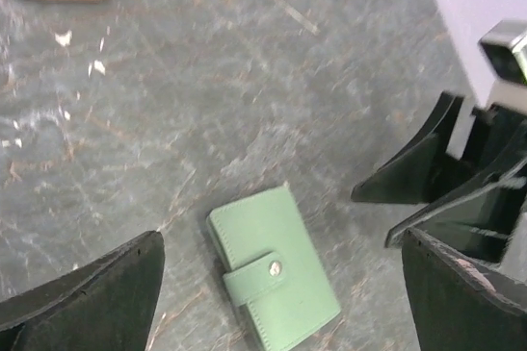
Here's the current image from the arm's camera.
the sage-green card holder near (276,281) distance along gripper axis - 48mm
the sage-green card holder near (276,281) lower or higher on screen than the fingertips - lower
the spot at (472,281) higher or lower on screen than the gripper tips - lower
